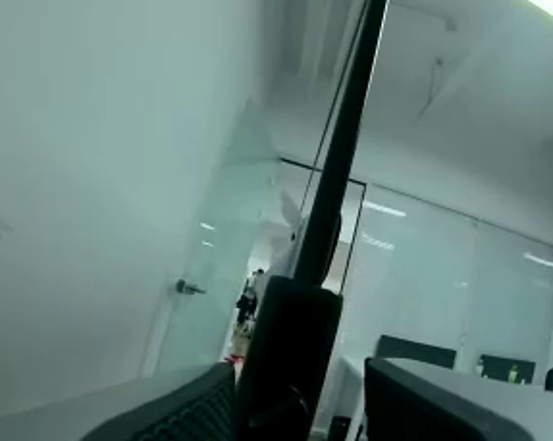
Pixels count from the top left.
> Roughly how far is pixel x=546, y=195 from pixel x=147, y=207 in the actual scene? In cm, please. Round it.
361 centimetres
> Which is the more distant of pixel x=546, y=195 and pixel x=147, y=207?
pixel x=546, y=195
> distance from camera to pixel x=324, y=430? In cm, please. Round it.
203 centimetres
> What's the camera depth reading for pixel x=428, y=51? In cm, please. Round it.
215 centimetres
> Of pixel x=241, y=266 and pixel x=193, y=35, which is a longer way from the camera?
pixel x=241, y=266
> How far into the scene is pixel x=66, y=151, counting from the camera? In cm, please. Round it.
72 centimetres
